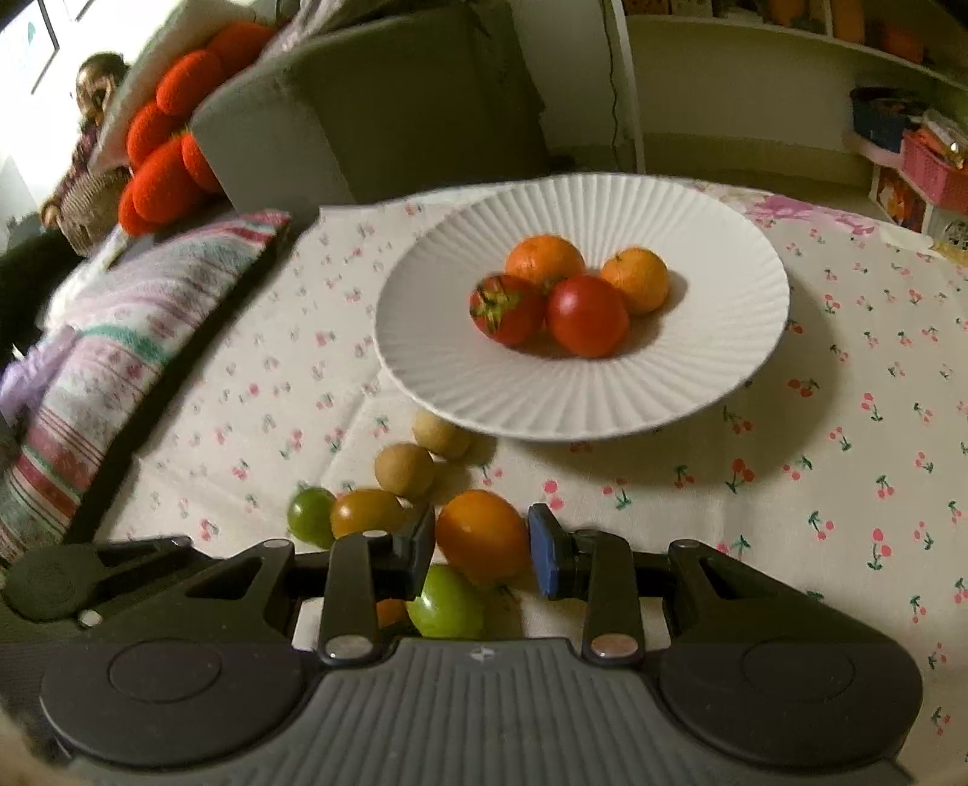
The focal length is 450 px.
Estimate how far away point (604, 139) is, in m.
0.966
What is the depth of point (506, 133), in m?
0.702
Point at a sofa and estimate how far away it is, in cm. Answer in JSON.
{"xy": [376, 103], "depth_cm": 38.2}
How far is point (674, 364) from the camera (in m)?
0.177
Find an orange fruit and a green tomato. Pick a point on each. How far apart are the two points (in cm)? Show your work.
Orange fruit: pixel (483, 535), depth ≈ 13.1 cm
Green tomato: pixel (448, 605), depth ≈ 14.3 cm
Gap in the image plane ≈ 3.1 cm
Depth gap = 14.3 - 13.1 = 1.2 cm
Distance = √(gap in the image plane² + depth gap²) = √(3.1² + 1.2²) = 3.3 cm
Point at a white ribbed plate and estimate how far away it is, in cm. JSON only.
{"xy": [714, 375], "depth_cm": 15.3}
